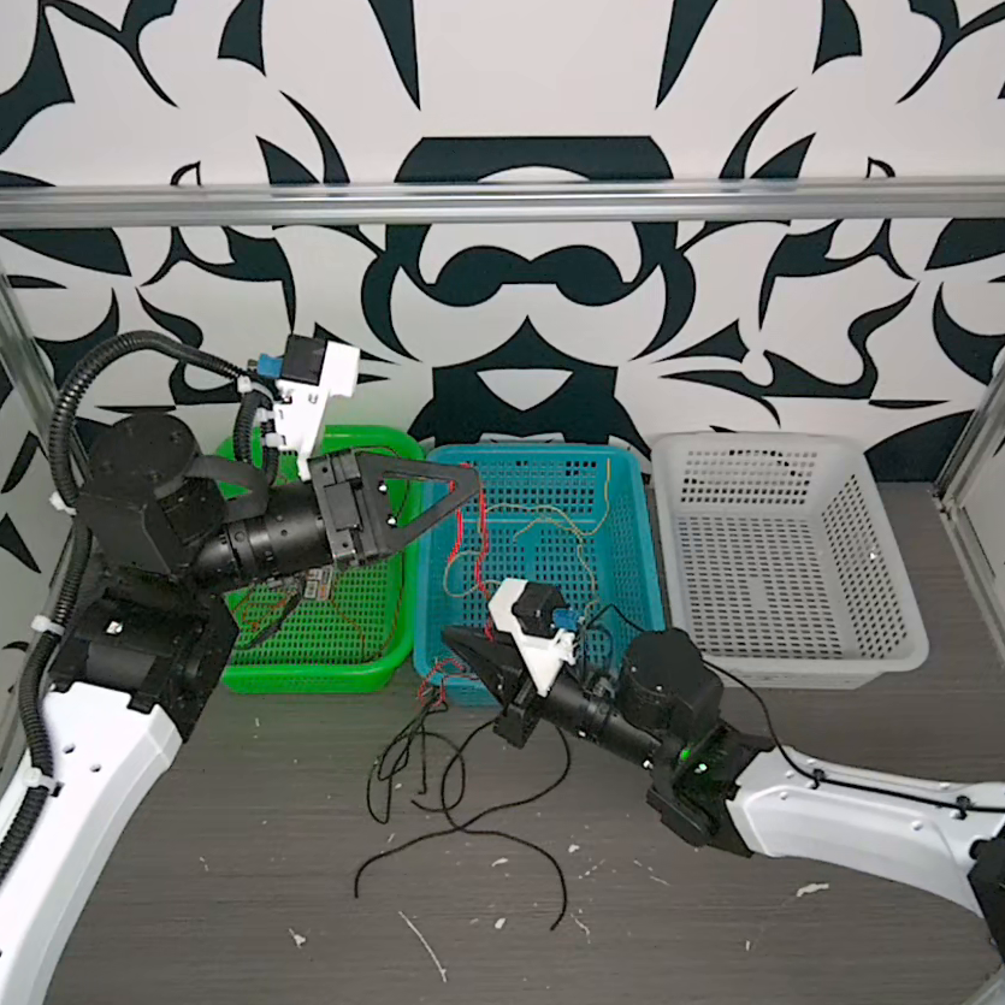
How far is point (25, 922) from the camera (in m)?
0.418
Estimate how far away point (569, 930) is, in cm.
87.0
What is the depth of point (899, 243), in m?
1.025
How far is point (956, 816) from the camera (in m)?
0.510
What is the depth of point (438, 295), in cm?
106.2
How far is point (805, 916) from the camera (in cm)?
88.8
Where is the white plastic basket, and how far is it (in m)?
(785, 557), 1.163 m
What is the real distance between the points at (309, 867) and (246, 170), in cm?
71.7
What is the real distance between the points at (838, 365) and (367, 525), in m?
0.815
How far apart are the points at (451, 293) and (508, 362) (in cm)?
12.6
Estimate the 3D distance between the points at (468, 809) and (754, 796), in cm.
40.6
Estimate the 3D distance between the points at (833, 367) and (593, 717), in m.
0.691
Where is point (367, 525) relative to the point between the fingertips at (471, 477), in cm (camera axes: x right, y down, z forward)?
-6.3, 3.3, -3.1
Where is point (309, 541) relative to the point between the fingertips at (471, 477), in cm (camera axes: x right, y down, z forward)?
-9.7, 4.3, -3.8
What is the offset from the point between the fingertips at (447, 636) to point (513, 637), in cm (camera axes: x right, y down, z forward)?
5.2, -0.5, -10.0
